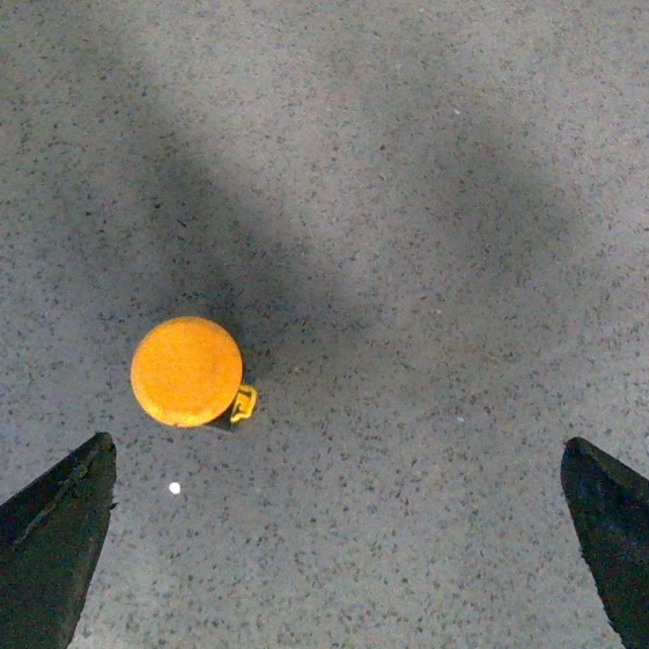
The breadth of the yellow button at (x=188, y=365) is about 4 cm.
